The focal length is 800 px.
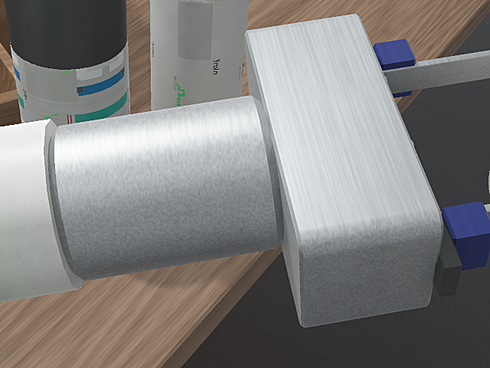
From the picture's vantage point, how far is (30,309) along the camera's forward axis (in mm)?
548

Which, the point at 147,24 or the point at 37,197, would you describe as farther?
the point at 147,24

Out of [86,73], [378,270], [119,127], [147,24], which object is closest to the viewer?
[378,270]

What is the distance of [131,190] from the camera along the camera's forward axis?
0.27 meters

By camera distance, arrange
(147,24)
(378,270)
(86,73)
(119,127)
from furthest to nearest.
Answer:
(147,24) → (86,73) → (119,127) → (378,270)

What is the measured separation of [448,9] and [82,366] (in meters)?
0.60

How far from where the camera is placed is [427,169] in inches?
73.45

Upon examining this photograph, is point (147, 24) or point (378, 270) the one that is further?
point (147, 24)

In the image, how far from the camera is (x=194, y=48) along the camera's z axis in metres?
0.60

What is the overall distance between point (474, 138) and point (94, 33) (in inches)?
63.58

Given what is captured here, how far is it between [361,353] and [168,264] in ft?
4.02

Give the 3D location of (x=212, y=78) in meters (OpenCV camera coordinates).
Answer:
(-0.025, -0.082, 0.624)

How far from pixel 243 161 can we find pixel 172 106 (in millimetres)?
381

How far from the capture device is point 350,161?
266mm

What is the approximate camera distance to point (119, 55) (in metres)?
0.52

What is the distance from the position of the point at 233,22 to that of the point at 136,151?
1.138ft

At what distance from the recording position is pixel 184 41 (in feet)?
1.97

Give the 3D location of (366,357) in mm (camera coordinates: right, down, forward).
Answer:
(220, 314, 1453)

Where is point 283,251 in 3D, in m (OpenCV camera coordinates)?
(0.015, 0.025, 0.302)

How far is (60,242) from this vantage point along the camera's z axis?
0.897 feet

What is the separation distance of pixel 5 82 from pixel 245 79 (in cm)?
22.8

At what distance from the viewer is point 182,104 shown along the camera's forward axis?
639mm
